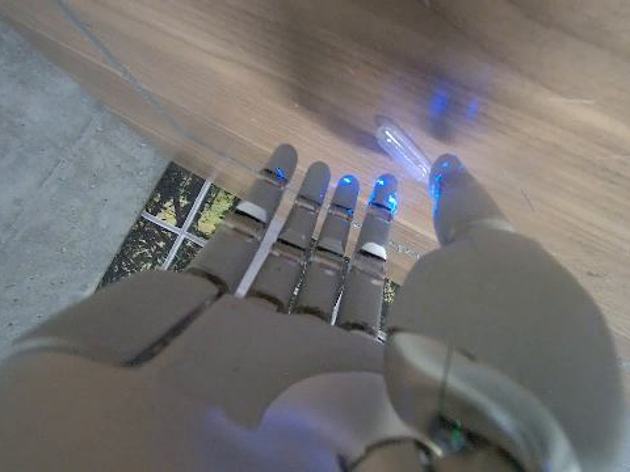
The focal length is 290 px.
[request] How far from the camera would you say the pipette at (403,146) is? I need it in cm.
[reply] 15.8
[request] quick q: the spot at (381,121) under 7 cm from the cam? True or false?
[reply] false
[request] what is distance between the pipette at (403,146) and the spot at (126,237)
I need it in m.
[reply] 0.732
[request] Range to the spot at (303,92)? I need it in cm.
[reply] 18.2
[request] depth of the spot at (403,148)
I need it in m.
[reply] 0.159
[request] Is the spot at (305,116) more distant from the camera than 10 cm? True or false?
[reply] true
